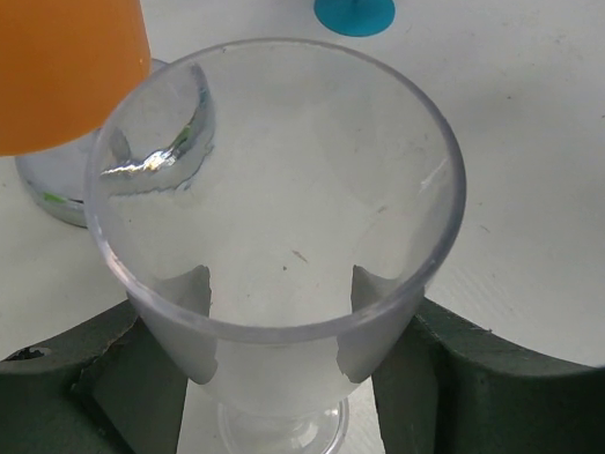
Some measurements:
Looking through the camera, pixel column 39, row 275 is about 0.290 metres away.
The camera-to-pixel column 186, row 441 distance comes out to 0.253 metres.
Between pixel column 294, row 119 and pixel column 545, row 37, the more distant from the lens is pixel column 545, row 37.
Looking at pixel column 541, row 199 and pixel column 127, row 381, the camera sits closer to pixel column 127, row 381.
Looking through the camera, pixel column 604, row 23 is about 0.417 metres away.
